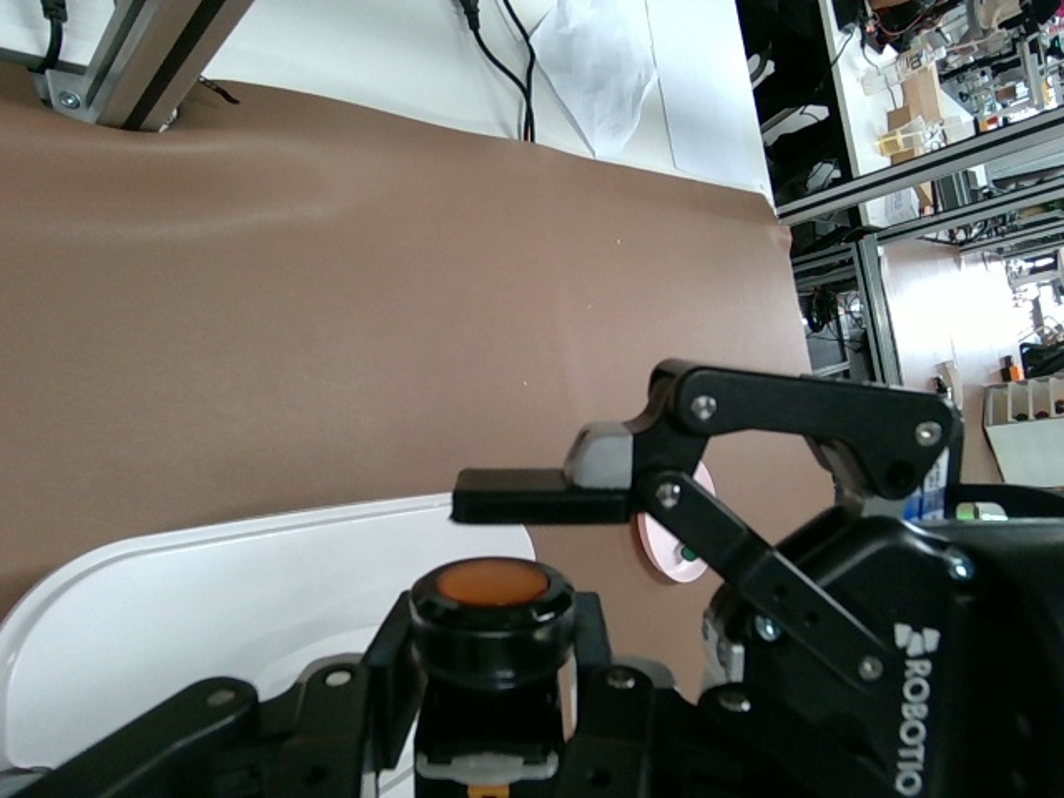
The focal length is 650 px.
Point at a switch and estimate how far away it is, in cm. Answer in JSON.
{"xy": [492, 602], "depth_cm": 13.1}
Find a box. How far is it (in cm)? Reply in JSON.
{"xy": [250, 582], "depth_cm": 33.8}
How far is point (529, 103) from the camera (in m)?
0.799
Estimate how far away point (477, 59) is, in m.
0.749
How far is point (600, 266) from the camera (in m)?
0.858
